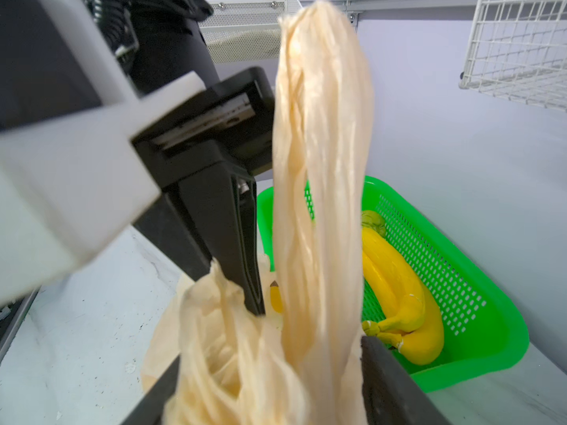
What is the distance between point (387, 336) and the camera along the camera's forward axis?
31.8 cm

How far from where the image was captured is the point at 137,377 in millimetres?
356

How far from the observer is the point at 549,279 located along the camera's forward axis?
1.188 feet

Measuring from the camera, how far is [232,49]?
48.4cm

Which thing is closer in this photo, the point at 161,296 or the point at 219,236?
the point at 219,236

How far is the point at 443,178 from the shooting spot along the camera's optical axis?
1.603 ft

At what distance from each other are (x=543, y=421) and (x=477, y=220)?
0.246 m

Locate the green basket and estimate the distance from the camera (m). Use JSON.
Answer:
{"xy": [479, 298], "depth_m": 0.342}

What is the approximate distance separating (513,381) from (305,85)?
453mm

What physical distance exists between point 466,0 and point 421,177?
0.905 ft

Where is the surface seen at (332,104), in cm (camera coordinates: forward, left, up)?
(6.5, -1.2, 2.5)

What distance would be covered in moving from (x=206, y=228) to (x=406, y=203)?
17.23 inches

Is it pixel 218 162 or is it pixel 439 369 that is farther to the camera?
pixel 439 369

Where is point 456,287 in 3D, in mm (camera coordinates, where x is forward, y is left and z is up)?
(370, -235, -94)

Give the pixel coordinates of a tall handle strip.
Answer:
(319,175)

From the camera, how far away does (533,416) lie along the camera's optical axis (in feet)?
1.035

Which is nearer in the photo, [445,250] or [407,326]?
[407,326]

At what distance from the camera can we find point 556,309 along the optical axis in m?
0.360

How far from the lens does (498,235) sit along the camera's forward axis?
414 mm
